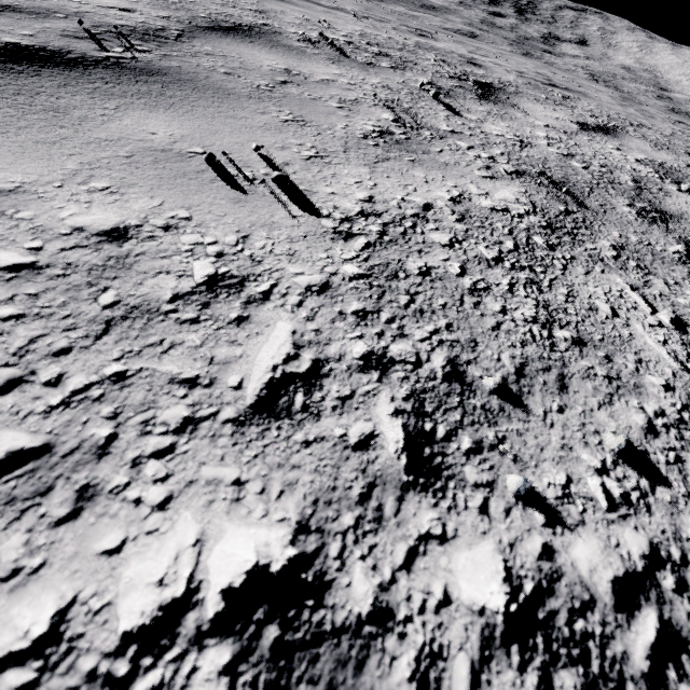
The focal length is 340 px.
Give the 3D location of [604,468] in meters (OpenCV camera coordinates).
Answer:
(0.44, 0.21, 0.59)

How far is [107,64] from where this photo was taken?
4.75ft

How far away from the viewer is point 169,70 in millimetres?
1568

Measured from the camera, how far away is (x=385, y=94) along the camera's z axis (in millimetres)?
2168

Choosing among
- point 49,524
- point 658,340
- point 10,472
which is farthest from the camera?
point 658,340

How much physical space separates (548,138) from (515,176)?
3.50 feet

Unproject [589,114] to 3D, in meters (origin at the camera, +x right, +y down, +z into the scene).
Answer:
(2.24, -2.11, 3.16)

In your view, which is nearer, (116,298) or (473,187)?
(116,298)

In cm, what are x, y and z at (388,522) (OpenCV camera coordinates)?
(6, 24, 46)

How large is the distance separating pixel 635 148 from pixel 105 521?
3846mm

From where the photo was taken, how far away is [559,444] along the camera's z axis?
0.61 m

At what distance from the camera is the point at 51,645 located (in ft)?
1.07

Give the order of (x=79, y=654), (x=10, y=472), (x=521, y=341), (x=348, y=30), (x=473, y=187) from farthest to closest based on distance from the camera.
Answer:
1. (x=348, y=30)
2. (x=473, y=187)
3. (x=521, y=341)
4. (x=10, y=472)
5. (x=79, y=654)

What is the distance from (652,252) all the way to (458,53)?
512cm

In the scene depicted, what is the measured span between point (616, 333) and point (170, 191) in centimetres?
121

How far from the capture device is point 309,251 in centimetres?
85

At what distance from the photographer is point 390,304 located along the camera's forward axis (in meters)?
0.77

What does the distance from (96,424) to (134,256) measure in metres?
0.39

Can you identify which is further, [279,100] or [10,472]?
[279,100]

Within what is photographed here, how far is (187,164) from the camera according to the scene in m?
1.02

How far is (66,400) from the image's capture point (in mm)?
483

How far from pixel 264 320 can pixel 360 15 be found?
7.34m

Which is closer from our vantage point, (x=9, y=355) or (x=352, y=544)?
(x=352, y=544)
